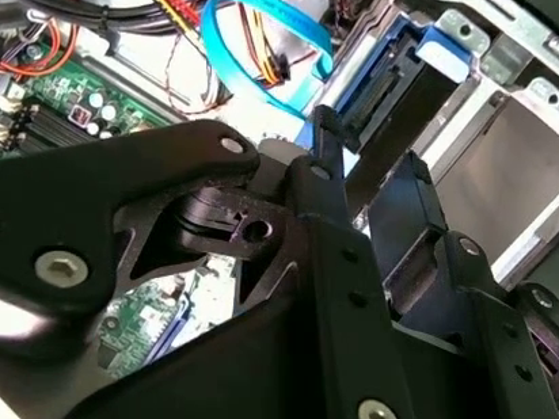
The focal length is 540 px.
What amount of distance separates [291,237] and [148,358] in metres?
0.329

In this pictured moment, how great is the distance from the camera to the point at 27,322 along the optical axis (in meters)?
0.065

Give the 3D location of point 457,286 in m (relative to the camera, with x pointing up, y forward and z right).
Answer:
(-0.016, 0.107, 0.037)

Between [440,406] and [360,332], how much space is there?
0.017m

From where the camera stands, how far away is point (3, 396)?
64 millimetres

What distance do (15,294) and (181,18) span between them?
200mm

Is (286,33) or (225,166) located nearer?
(225,166)

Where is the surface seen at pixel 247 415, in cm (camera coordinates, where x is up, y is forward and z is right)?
(-2.5, 6.7, -0.4)

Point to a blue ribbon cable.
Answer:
(261, 33)

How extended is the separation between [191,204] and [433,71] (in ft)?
0.320

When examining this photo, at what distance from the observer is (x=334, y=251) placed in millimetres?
92

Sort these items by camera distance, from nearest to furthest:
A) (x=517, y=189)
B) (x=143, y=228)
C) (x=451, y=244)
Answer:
(x=143, y=228), (x=451, y=244), (x=517, y=189)

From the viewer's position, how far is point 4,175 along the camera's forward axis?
0.260 feet

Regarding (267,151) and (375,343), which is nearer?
(375,343)

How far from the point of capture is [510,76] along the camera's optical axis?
0.533 ft

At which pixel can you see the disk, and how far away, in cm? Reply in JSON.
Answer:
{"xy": [394, 94], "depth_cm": 17.0}

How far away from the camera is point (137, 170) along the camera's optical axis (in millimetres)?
92

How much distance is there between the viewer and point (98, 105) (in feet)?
1.043

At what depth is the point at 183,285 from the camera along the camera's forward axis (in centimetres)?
37.2
